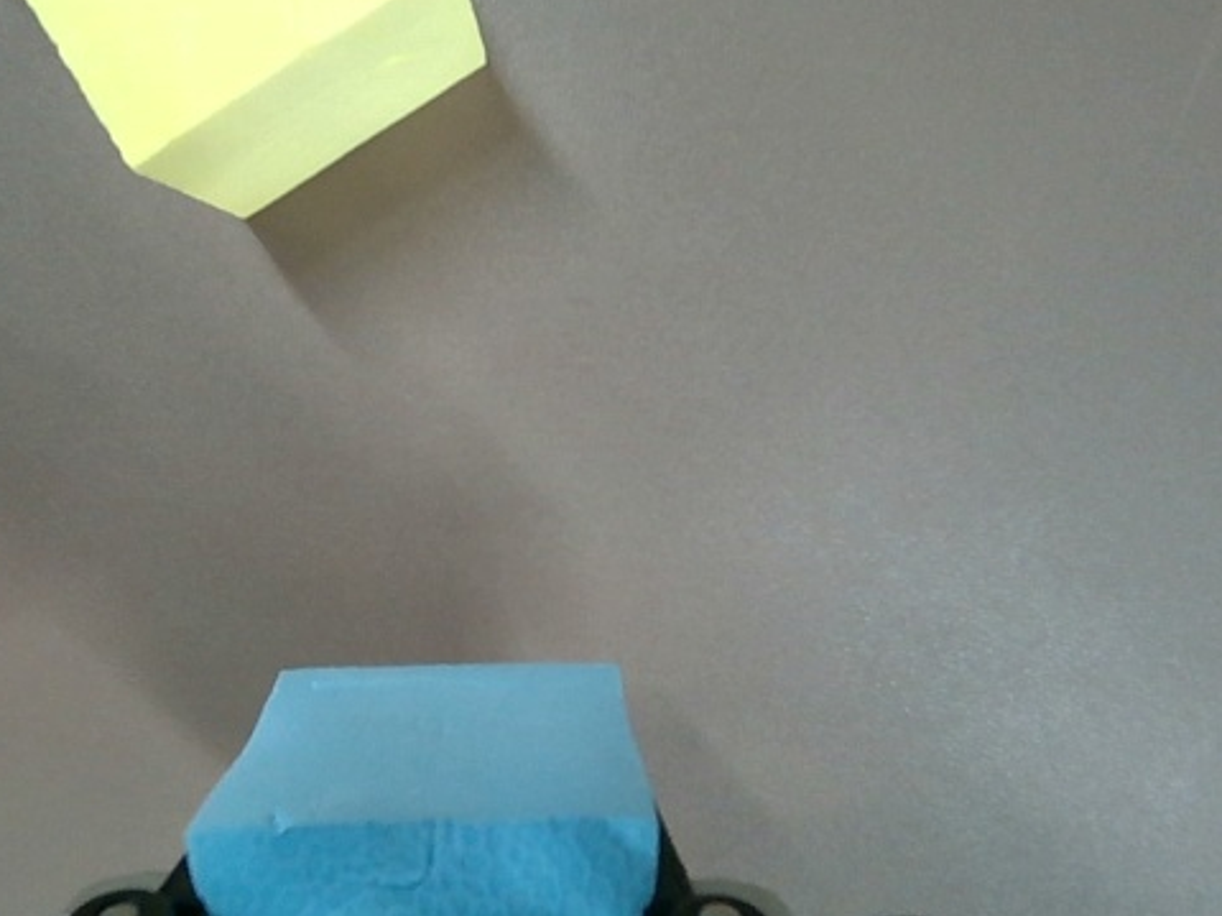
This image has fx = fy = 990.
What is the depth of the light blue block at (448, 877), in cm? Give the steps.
Actual span ≈ 5.4 cm
Edge pixels: (195, 877), (654, 877)
Span in pixels = 654 − 195 = 459 px
Depth = focal length × actual span / span in pixels = 990 × 5.4 / 459 = 11.6 cm
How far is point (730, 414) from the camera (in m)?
0.214
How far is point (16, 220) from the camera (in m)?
0.218
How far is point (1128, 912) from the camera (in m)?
0.222
